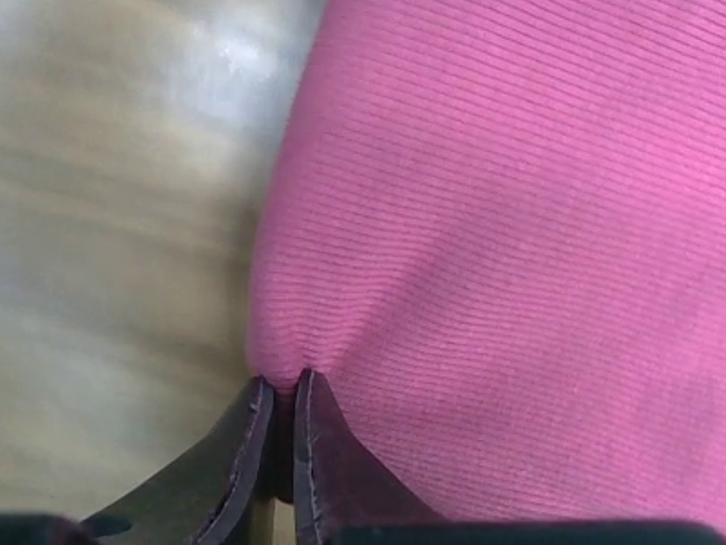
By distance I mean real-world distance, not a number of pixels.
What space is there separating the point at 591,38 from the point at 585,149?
0.022m

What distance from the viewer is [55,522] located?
0.033 meters

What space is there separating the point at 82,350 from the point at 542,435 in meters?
0.101

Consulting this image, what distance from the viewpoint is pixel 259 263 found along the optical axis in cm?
13.9

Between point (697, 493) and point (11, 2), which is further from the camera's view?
point (697, 493)

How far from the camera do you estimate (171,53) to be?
5.56 inches

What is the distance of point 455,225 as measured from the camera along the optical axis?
0.148 metres

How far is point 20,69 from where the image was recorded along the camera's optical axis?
138 mm

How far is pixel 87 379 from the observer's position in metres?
0.150

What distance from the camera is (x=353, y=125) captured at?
14.0cm

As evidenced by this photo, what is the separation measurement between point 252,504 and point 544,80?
0.104m

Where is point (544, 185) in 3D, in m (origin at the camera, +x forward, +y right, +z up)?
(0.150, 0.037, 0.018)

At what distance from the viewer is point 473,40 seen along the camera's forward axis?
142mm

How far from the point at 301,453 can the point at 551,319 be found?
76 millimetres

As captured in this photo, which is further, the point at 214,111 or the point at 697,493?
the point at 697,493

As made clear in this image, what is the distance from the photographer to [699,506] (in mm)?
167

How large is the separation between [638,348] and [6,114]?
141 millimetres

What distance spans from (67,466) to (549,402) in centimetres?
10.7

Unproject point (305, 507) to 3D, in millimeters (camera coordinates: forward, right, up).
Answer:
(81, -7, -27)

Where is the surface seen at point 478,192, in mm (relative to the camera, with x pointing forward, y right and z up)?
(148, 23, 16)
